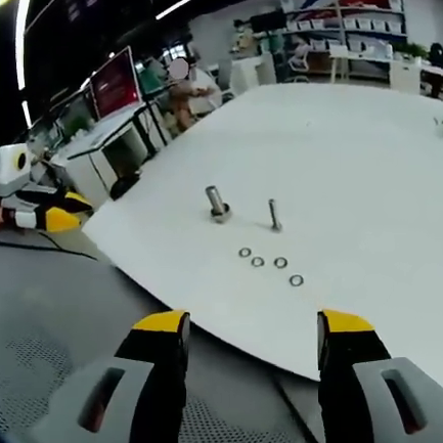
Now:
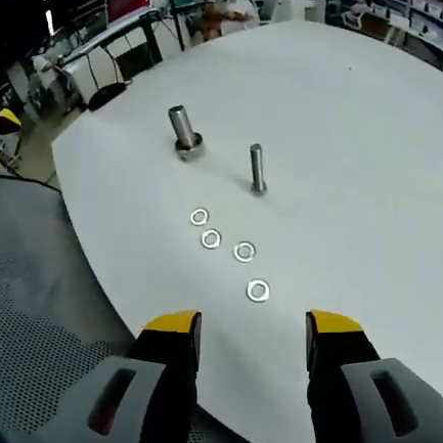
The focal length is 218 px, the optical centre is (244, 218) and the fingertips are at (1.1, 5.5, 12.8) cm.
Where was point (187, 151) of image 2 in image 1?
[221, 216]
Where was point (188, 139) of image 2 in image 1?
[220, 208]
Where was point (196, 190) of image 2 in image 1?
[235, 238]
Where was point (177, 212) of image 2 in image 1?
[227, 254]
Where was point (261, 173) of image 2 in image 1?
[277, 217]
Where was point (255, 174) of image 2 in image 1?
[274, 218]
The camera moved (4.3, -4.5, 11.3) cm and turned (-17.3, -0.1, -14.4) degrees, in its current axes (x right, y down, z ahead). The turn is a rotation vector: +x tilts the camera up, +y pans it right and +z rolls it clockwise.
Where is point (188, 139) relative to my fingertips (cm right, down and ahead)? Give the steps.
Same point in image 1: (220, 208)
Lens distortion: too large to triangulate
Depth by eye ≈ 23.0 cm
Right of the camera ≈ -6.4 cm
Down from the camera ≈ -8.9 cm
From the fingertips = (right, down, depth) - fingertips = (-6.4, -8.9, 23.0) - (1.1, 5.5, 12.8) = (-7.5, -14.4, 10.2) cm
If I closed now, would that point be between the fingertips? no
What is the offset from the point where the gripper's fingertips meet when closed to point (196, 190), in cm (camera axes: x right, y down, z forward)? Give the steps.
Same point in image 1: (235, 238)
Lens distortion: small
Without the rotation = (235, 238) rotated by (17.3, 0.1, 14.4) degrees = (239, 169)
Parallax in x = 239 - 196 = 43 px
Pixels from centre = 239 - 244 = -5 px
Depth = (focal length * move right - pixels from centre * move ahead) / parallax = (218 * 4.3 - (-5) * 11.3) / 43 = (937.4 - (-56.5)) / 43 = 993.9 / 43 = 23.1 cm
Right of the camera = (x - centre x) * depth / focal length = (196 - 244) * 23.1 / 218 = -5.1 cm
Down from the camera = (y - centre y) * depth / focal length = (190 - 218) * 23.1 / 218 = -3.0 cm
From the fingertips = (right, down, depth) - fingertips = (-5.1, -3.0, 23.1) - (1.1, 5.5, 12.8) = (-6.2, -8.5, 10.3) cm
If I closed now, would that point be between the fingertips? no
